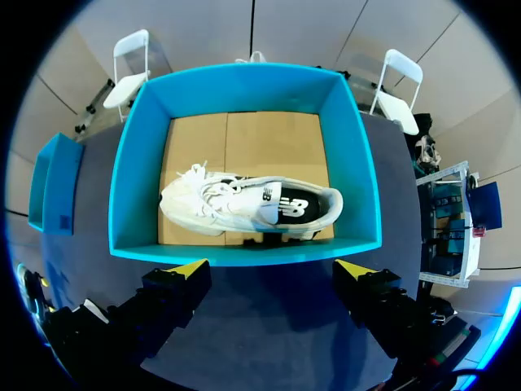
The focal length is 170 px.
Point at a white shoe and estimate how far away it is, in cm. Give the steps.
Pixel: (253, 203)
Opposite edges: (246, 232), (255, 177)
Span in pixels = √((255 − 246)² + (232 − 177)²) = 56 px
Real span ≈ 7.3 cm
Distance = focal length × real span / span in pixels = 170 × 7.3 / 56 = 22.2 cm
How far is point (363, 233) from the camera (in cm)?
22.7
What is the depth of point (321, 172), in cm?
34.1
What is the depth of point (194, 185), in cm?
22.8
